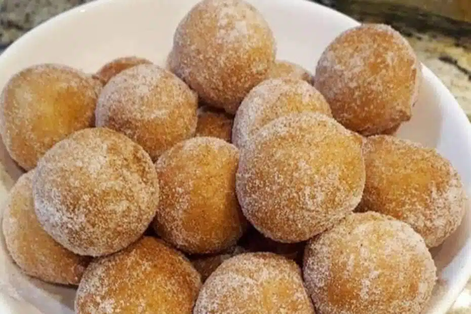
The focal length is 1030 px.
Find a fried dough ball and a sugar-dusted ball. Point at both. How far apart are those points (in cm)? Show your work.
Fried dough ball: pixel (300, 176), depth ≈ 31.3 cm
Sugar-dusted ball: pixel (95, 191), depth ≈ 31.5 cm
Difference across the image ≈ 6.3 cm
Depth difference = 31.5 - 31.3 = 0.2 cm
Distance = sqrt(difference across the image^2 + depth difference^2) = sqrt(6.3^2 + 0.2^2) = 6.3 cm
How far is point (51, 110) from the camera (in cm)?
35.9
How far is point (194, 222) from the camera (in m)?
0.330
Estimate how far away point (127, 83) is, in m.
0.357
